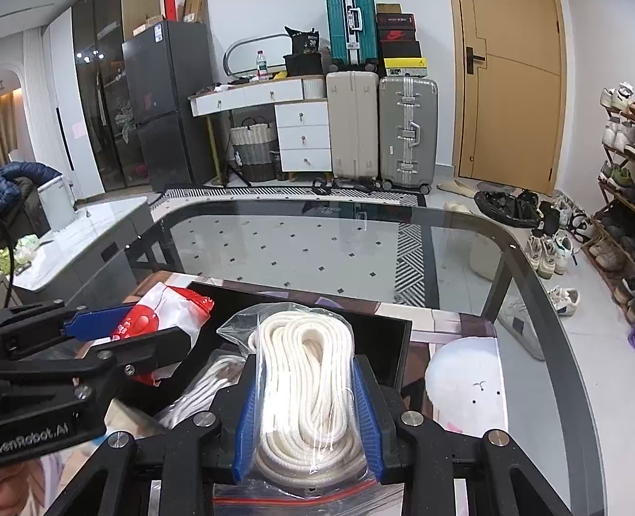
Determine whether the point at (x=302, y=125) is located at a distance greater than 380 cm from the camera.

No

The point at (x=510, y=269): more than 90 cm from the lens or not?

No

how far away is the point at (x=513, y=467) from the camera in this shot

4.6 cm

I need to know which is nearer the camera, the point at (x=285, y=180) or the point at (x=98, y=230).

The point at (x=98, y=230)

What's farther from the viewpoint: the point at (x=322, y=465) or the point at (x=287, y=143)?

The point at (x=287, y=143)

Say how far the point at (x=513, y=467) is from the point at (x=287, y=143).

200.8 cm

